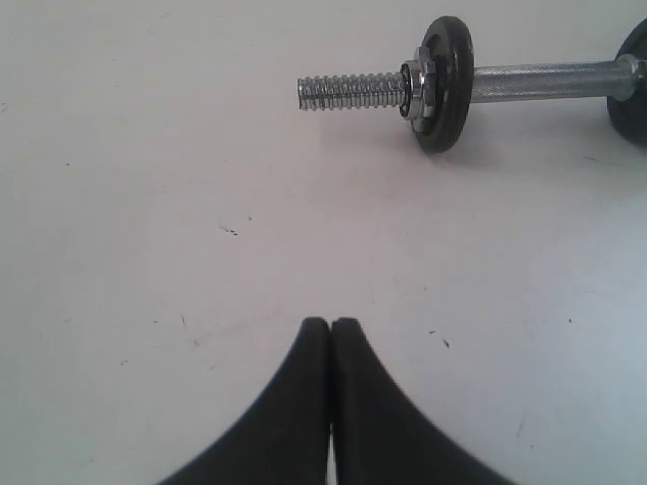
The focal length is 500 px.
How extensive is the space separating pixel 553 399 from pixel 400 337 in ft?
0.25

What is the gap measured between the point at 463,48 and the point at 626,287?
0.17 meters

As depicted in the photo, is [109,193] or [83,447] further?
[109,193]

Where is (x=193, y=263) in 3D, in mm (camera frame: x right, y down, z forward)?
(-78, 13, 302)

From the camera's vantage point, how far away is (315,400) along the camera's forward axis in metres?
0.08

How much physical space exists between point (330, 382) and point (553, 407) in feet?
0.61

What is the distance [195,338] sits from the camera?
266 mm

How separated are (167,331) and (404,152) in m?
0.21

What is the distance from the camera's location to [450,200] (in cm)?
34.0

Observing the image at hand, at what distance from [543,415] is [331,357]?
180 millimetres

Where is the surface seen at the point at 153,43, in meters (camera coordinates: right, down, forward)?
(-0.175, -0.205, 0.514)

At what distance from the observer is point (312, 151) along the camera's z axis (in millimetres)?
379

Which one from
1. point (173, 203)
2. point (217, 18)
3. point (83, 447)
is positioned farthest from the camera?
point (217, 18)

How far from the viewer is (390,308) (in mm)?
278

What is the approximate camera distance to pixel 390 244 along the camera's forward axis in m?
0.31

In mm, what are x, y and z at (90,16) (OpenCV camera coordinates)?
(-262, -254, 561)

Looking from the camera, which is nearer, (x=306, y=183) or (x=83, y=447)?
(x=83, y=447)

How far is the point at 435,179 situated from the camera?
355 millimetres

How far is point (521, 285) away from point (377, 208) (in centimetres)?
10.0

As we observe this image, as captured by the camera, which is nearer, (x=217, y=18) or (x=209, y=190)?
(x=209, y=190)

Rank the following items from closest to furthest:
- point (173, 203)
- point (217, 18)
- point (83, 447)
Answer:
point (83, 447), point (173, 203), point (217, 18)

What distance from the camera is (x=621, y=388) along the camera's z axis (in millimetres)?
246

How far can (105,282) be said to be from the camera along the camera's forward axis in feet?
0.96
